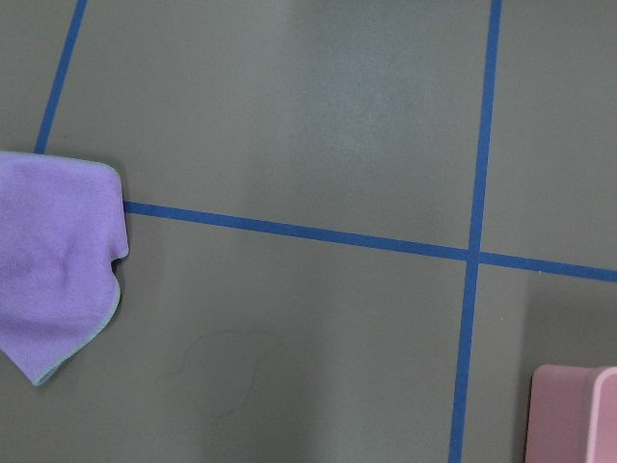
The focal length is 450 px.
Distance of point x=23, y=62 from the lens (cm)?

about 42.6 centimeters

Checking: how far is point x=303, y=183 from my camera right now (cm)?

about 39.7 centimeters

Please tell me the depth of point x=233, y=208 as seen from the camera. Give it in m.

about 0.395 meters

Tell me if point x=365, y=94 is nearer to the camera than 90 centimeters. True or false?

true

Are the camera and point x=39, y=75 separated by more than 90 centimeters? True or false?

false

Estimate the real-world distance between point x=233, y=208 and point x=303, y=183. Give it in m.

about 0.065 meters

